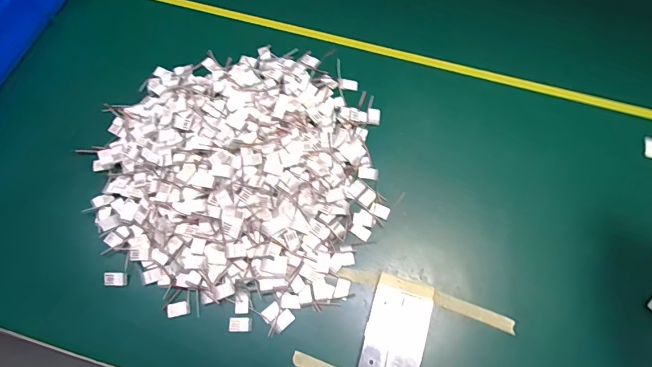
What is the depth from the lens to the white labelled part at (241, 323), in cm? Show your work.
Opposite edges: (228, 325), (251, 325)
True span across the view ≈ 2.1 cm
Span in the image = 251 − 228 = 23 px
Focal length ≈ 400 px
Depth = focal length × true span / span in the image = 400 × 2.1 / 23 = 36.5 cm
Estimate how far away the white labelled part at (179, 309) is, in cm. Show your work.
Opposite edges: (166, 312), (190, 306)
True span across the view ≈ 2.2 cm
Span in the image = √((190 − 166)² + (312 − 306)²) = 25 px
Depth = focal length × true span / span in the image = 400 × 2.2 / 25 = 35.2 cm
